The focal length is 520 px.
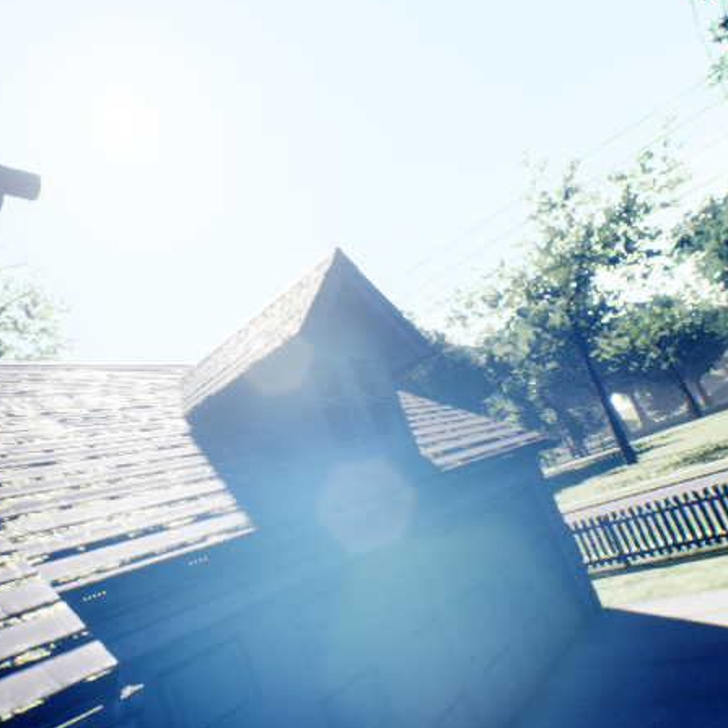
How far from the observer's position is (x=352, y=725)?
15.6ft

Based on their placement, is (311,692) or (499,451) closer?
(311,692)

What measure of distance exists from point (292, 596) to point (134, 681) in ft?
5.72

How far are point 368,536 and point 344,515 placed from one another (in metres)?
0.98

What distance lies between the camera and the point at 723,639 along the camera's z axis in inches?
289

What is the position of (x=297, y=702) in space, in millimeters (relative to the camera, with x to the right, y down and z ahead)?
(-610, 3109, 4420)

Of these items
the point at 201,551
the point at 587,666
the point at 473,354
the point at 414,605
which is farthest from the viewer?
the point at 473,354

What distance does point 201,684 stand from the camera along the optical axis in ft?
12.6

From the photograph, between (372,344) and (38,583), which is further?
(372,344)

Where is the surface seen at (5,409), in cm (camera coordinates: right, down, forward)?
(-473, 60, 642)

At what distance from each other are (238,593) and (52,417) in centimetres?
386

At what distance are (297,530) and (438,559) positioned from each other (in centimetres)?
308

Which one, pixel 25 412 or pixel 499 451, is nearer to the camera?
pixel 25 412

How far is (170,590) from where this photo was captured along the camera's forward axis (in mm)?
3987

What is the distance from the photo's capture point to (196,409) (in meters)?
7.14

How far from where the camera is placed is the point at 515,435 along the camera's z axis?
11.0 meters

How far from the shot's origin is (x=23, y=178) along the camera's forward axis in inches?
170

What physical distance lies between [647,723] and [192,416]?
6703 mm

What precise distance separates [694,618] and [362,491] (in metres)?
6.21

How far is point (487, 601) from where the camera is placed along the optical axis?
7504mm

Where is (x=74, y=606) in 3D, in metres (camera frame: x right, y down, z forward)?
(-1.86, 1.56, 3.03)

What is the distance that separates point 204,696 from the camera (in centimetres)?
383

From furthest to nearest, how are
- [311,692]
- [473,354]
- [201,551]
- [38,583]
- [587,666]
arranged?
[473,354]
[587,666]
[311,692]
[201,551]
[38,583]
